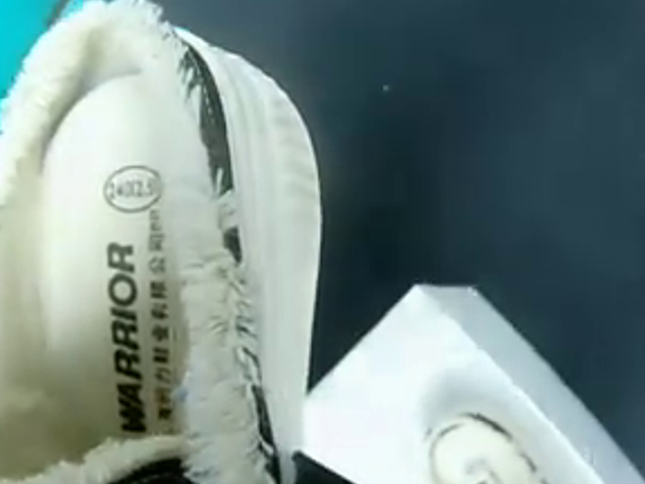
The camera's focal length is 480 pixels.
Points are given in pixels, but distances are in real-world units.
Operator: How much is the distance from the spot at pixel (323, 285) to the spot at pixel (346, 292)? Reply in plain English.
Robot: distance from the spot at pixel (323, 285) to the spot at pixel (346, 292) is roughly 2.1 cm
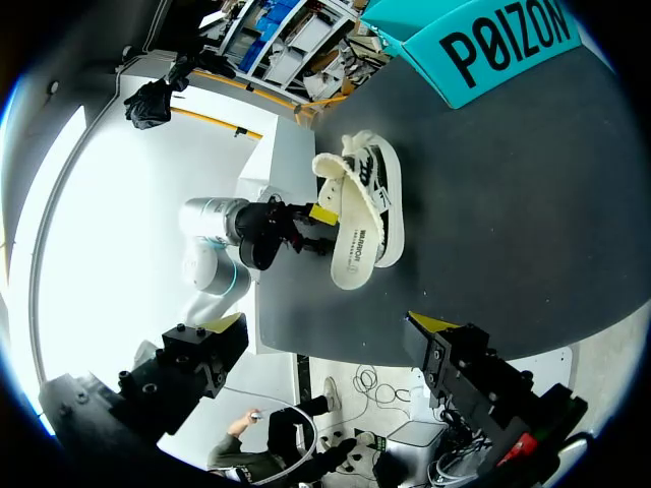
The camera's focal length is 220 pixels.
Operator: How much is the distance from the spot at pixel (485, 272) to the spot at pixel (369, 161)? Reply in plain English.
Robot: distance from the spot at pixel (485, 272) to the spot at pixel (369, 161) is roughly 23.9 cm
